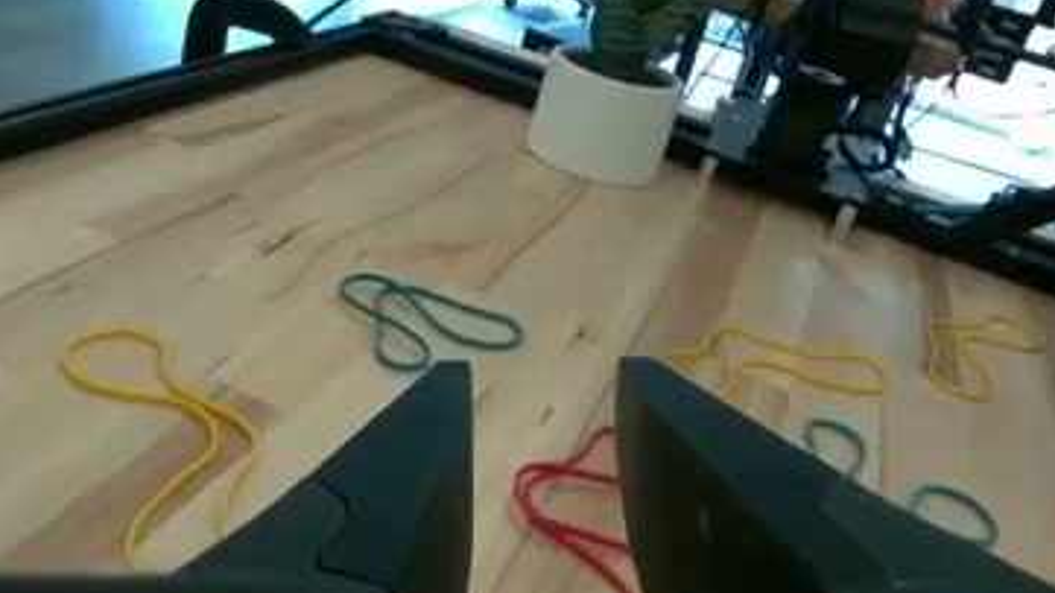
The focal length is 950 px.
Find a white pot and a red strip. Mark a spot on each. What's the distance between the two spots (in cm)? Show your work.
White pot: at (600, 124), depth: about 65.3 cm
Red strip: at (568, 536), depth: about 33.6 cm
Difference in the image plane: about 19.3 cm
Depth difference = 65.3 - 33.6 = 31.7 cm
Distance = sqrt(difference in the image plane^2 + depth difference^2) = sqrt(19.3^2 + 31.7^2) = 37.1 cm
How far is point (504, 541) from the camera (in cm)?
32.6
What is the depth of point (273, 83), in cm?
70.1
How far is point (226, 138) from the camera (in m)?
0.586
